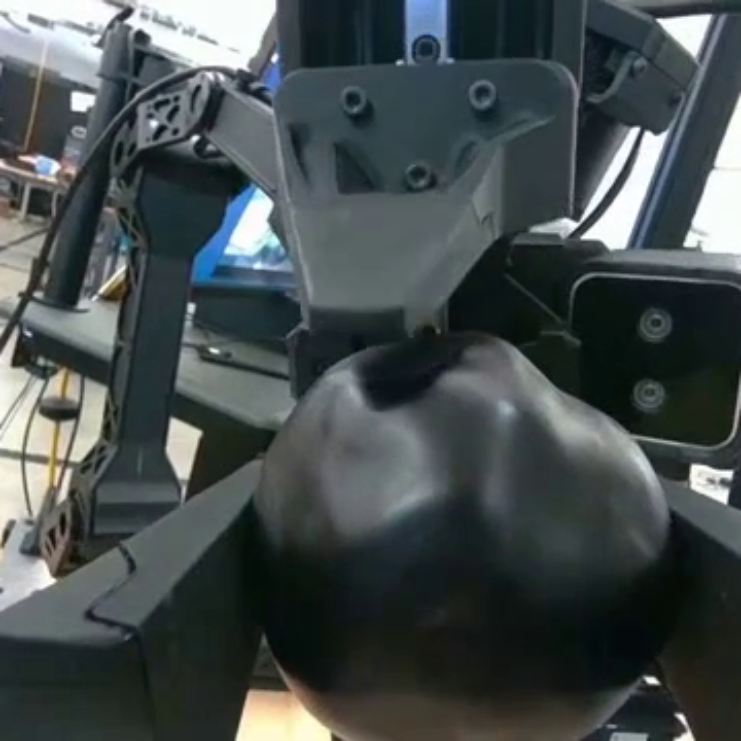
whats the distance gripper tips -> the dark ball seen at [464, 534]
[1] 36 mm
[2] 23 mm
[1]
